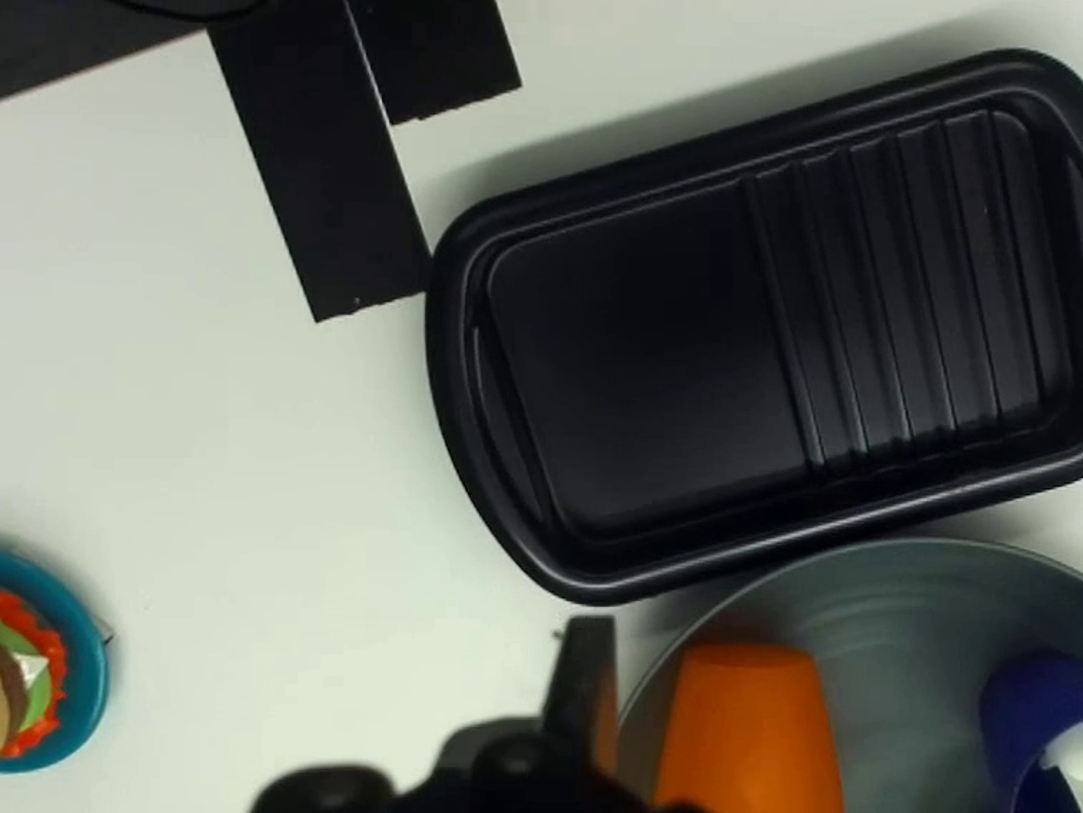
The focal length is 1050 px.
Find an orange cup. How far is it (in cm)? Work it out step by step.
Location: (757, 760)
Edge pixels: (664, 738), (839, 774)
Apparent size = sqrt((839 - 664)^2 + (774 - 738)^2) = 179 px
True size: about 6.6 cm
Depth = focal length * true size / apparent size = 1050 * 6.6 / 179 = 38.7 cm
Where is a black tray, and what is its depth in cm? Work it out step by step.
Location: (658, 357)
Edge pixels: (736, 127), (858, 540)
Apparent size = sqrt((858 - 736)^2 + (540 - 127)^2) = 431 px
True size: about 15.2 cm
Depth = focal length * true size / apparent size = 1050 * 15.2 / 431 = 37.0 cm
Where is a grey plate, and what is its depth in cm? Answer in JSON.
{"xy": [916, 553], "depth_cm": 39.2}
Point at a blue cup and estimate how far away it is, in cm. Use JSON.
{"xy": [1037, 716], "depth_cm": 37.1}
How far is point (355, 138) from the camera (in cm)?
37.9
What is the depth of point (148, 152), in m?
0.381
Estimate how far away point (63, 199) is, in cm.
38.5
